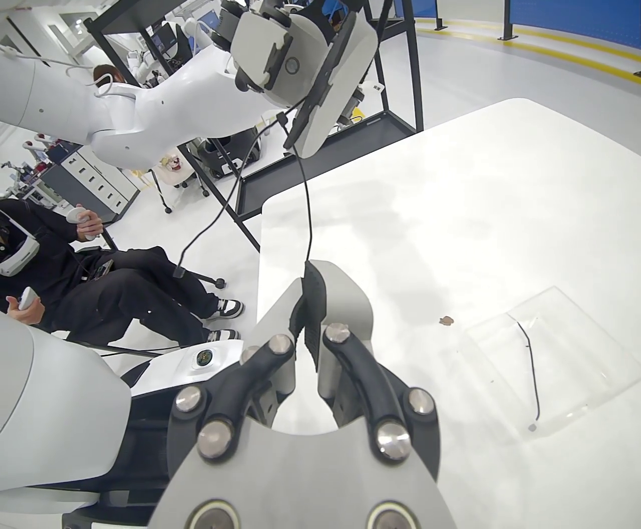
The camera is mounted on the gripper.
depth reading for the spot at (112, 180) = 2.22 m
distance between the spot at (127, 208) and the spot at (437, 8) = 4.31 m
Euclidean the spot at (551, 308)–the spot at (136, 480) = 0.83 m
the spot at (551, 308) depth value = 0.23 m
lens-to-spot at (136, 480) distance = 0.51 m
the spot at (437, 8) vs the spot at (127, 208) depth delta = 0.42 m
